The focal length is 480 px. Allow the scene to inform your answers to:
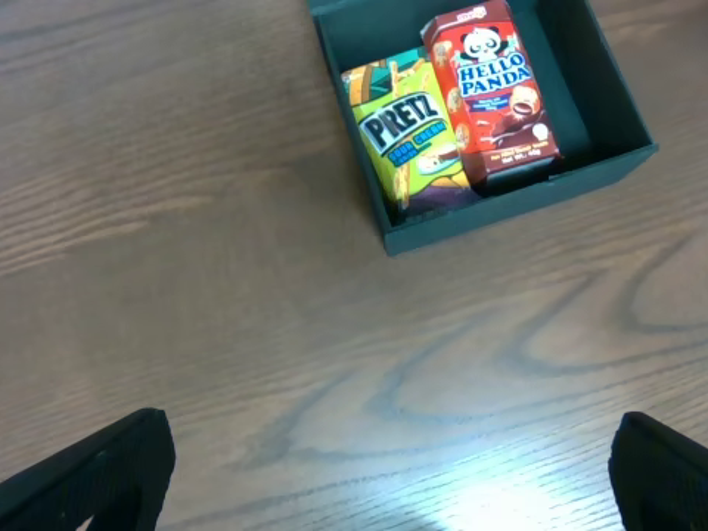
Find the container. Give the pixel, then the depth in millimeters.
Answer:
(502, 199), 325 millimeters

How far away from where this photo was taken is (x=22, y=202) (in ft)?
1.484

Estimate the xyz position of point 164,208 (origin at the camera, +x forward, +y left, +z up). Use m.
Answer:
(0.435, 0.166, 0.050)

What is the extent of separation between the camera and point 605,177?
0.359m

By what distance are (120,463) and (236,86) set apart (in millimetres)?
422

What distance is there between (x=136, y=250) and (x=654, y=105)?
470 millimetres

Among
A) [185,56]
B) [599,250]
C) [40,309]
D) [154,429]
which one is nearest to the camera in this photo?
[154,429]

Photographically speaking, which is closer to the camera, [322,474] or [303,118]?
[322,474]

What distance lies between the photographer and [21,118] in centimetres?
46.8

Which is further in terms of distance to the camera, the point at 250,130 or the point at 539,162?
the point at 250,130

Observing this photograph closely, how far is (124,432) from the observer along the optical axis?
8.3cm

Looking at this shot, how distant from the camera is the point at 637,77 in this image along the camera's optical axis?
1.327 ft

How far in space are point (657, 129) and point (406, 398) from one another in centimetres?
31.5

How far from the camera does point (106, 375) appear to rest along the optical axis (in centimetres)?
41.5

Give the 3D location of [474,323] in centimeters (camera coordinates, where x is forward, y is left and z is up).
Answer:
(38.6, -9.9, -4.8)

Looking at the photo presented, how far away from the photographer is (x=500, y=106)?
36.5 cm

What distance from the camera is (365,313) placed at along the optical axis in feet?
1.305

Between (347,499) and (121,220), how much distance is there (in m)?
0.306
